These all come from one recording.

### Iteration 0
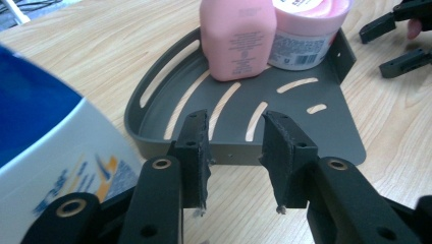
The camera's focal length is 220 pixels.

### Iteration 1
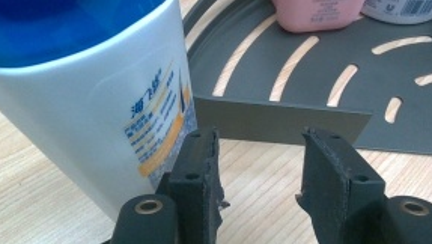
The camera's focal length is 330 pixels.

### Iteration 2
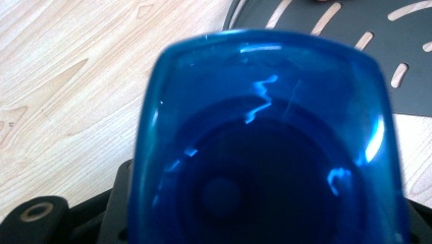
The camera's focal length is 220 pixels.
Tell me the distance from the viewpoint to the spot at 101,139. 7.8 inches
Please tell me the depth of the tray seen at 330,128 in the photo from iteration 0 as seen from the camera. 8.9 inches
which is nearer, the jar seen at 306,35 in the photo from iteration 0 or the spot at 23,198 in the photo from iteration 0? the spot at 23,198 in the photo from iteration 0
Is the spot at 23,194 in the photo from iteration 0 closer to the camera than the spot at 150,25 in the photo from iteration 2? yes
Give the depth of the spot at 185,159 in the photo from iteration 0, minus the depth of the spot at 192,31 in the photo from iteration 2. -5.4 inches
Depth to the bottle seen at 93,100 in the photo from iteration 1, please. 2.7 inches
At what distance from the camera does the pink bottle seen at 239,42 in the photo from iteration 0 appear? 8.4 inches
